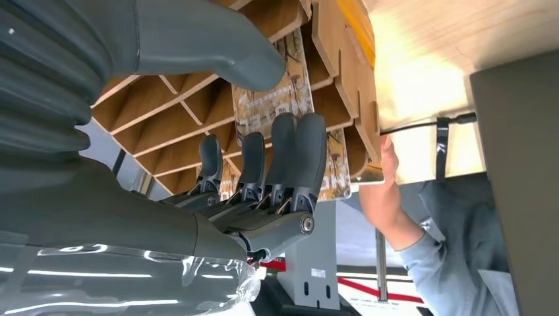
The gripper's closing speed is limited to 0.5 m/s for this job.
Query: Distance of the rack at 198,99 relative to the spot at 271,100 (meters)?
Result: 0.065 meters
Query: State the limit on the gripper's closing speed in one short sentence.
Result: The gripper's closing speed is limited to 0.5 m/s.
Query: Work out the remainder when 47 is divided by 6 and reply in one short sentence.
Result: The remainder is 5.
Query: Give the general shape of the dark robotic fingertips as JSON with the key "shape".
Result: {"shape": "rounded"}
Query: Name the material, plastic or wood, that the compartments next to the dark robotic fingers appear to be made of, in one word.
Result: Wood
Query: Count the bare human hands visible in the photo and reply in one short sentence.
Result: There is one bare human hand visible.
